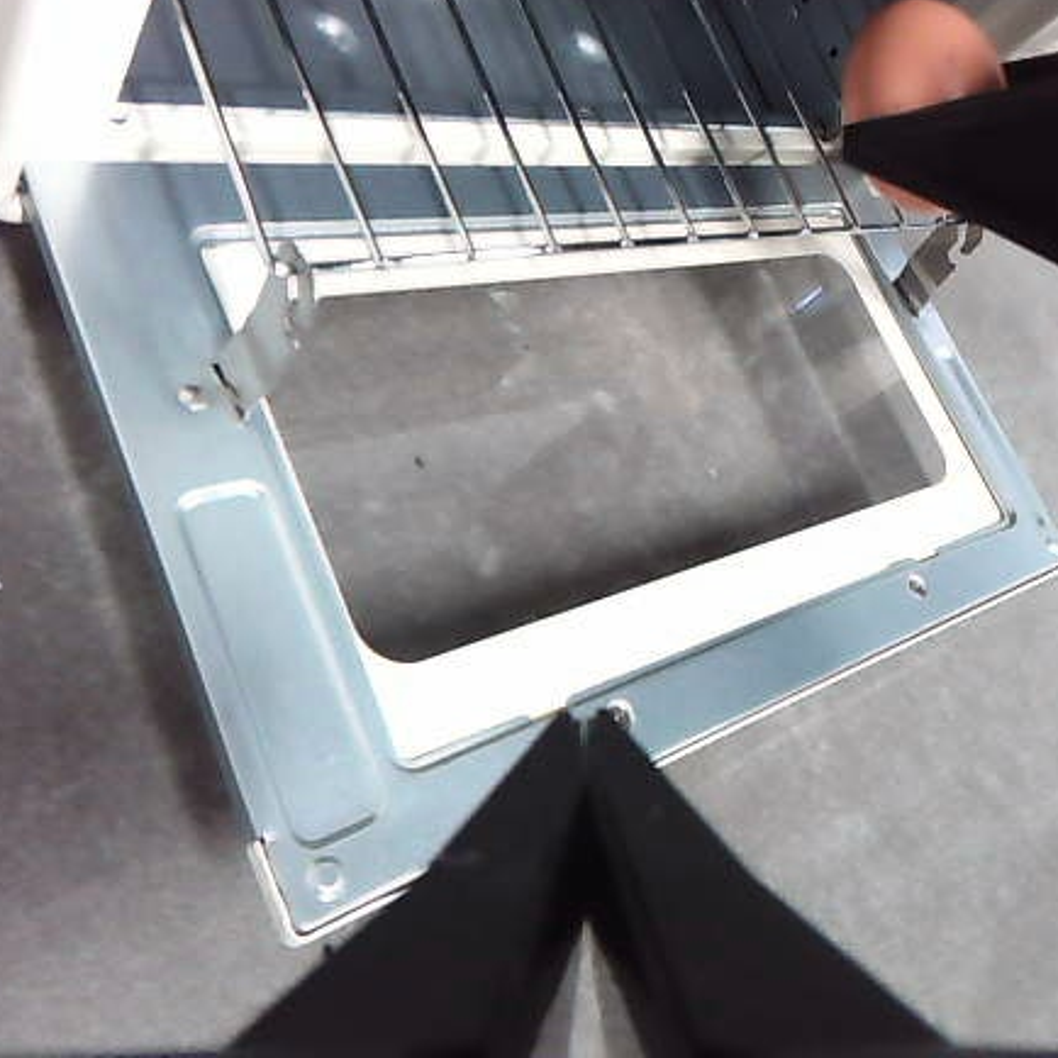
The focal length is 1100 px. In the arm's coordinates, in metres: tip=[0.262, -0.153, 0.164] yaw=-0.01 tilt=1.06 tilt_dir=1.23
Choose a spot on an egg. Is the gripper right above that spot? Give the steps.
Egg: pixel (915, 62)
Where the gripper would land: (291, 944)
Error right in the picture ≈ 0.119 m
Error up in the picture ≈ 0.233 m
Picture right, in the arm's axes = (cos(yaw), sin(yaw)) = (cos(-0.01), sin(-0.01)) = (1.000, -0.010)
Picture up, in the arm's axes = (-sin(yaw), cos(yaw)) = (0.010, 1.000)
Move = error right × picture right + error up × picture up = 0.119 × (1.000, -0.010) + 0.233 × (0.010, 1.000) = (0.121, 0.232) m
Target = tip + move = (0.262, -0.153) + (0.121, 0.232) = (0.383, 0.079) m
Length of the move = √(0.121² + 0.232²) = 0.262 m
Lined up (within 0.02 m)? 0.262 ≥ 0.02, so no
